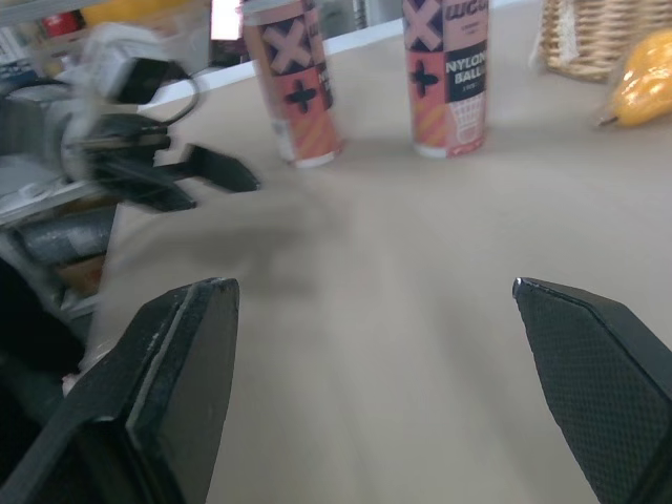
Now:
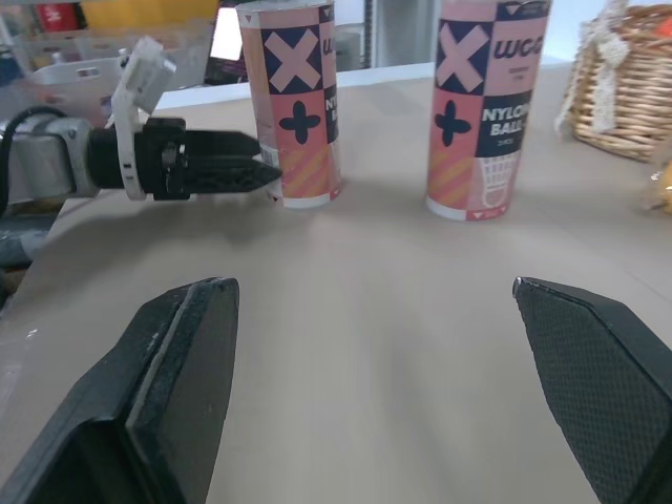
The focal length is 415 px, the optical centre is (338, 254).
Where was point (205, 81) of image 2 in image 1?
[209, 64]
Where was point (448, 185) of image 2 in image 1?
[428, 130]
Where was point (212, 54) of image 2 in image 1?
[213, 36]
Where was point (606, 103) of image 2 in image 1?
[569, 35]
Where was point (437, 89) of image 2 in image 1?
[407, 51]
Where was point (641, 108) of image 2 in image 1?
[599, 35]
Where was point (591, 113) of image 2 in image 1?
[558, 46]
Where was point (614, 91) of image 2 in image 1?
[575, 23]
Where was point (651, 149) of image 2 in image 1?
[610, 71]
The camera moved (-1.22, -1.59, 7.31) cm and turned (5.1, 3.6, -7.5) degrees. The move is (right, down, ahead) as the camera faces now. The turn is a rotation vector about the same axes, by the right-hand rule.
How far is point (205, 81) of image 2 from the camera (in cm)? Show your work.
Same point in image 1: (209, 64)
Lens distortion: small
With the camera's turn undone = (209, 64) rotated by (-5.1, -3.6, 7.5) degrees = (209, 87)
Parallax in y = 87 - 81 = 6 px, too small to triangulate
Depth by eye ≈ 87.3 cm
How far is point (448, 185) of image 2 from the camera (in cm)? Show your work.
Same point in image 1: (428, 130)
Lens distortion: small
With the camera's turn undone = (428, 130) rotated by (-5.1, -3.6, 7.5) degrees = (412, 181)
Parallax in x = 412 - 448 = -36 px
Pixels from centre = 412 - 338 = 74 px
Depth = (focal length * move right - pixels from centre * move ahead) / parallax = (415 * (-1.22) - 74 * 7.31) / (-36) = (-506.3 - 540.94) / (-36) = -1047.24 / (-36) = 29.1 cm
